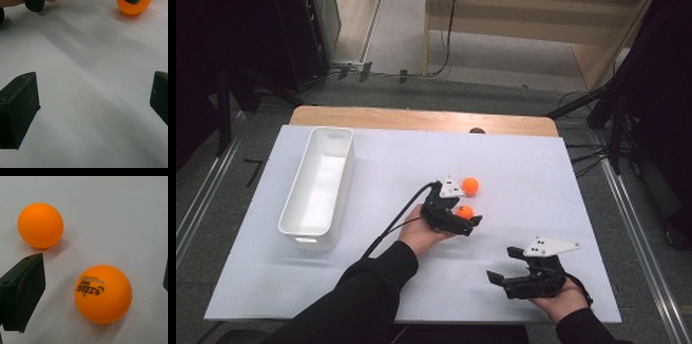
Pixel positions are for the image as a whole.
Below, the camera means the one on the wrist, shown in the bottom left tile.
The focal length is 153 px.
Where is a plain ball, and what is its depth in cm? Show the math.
Position in the image: (40, 225)
Endpoints: (25, 240), (56, 209)
Apparent size = √((56 - 25)² + (240 - 209)²) = 44 px
Real size ≈ 3.8 cm
Depth = focal length · real size / apparent size = 153 · 3.8 / 44 = 13.2 cm
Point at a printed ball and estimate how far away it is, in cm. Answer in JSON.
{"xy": [103, 293], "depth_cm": 8.9}
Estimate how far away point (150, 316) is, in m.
0.12
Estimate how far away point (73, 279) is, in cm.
13.3
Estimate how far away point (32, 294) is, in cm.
7.8
